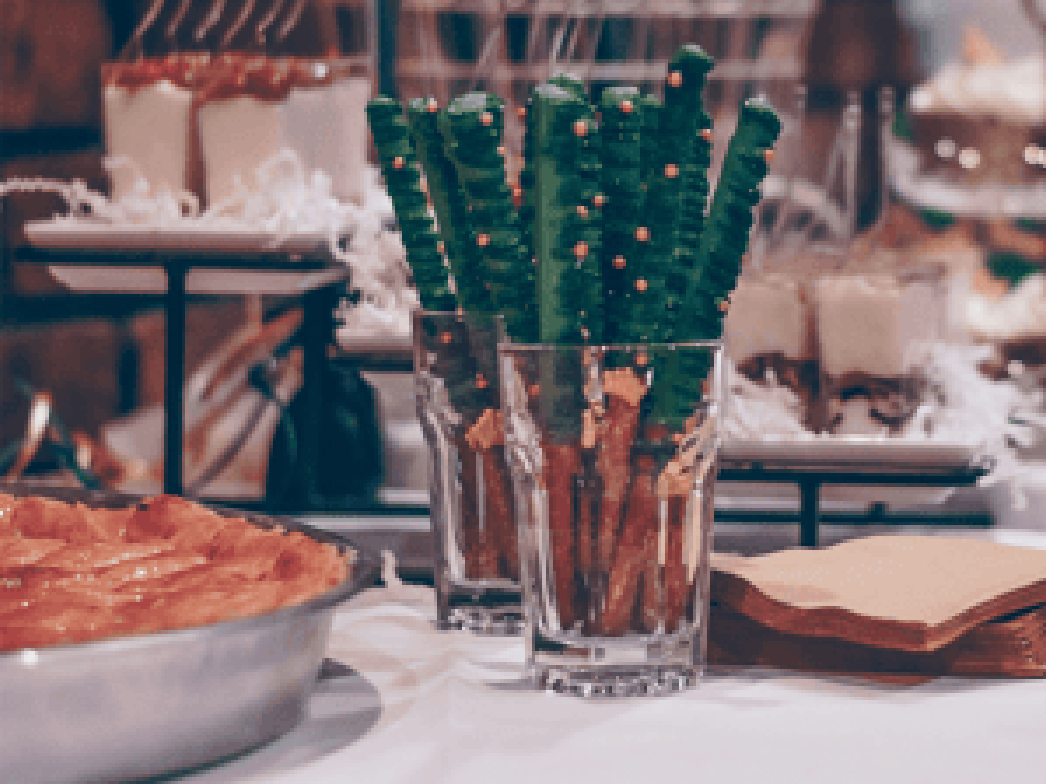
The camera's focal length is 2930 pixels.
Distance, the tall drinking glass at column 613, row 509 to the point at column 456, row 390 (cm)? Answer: 11.1 cm
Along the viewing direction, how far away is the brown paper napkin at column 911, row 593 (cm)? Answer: 105.4 cm
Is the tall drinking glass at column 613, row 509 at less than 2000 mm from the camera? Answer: yes
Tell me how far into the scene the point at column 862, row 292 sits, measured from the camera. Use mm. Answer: 1271 mm
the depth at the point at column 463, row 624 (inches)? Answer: 43.4 in
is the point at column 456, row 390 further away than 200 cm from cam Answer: no
